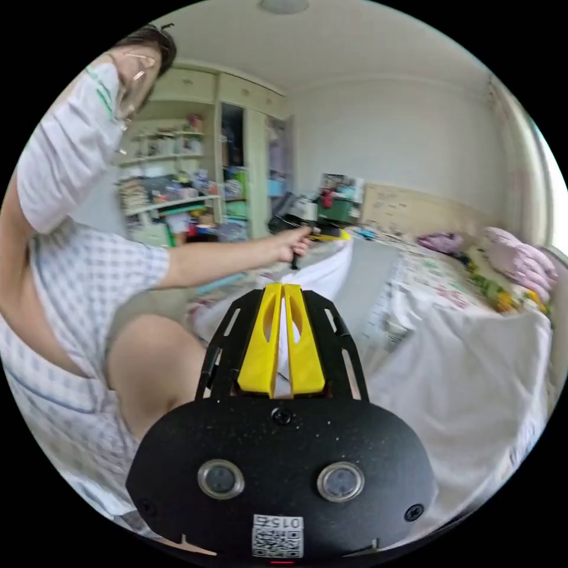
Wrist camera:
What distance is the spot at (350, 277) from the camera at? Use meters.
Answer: 0.85 m.
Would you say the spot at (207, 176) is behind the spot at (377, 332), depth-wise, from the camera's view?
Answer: Yes.
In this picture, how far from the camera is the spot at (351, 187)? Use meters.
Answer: 1.90 m.
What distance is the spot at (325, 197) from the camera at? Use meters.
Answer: 2.10 m.
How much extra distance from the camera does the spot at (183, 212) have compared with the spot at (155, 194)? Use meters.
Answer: 0.42 m.
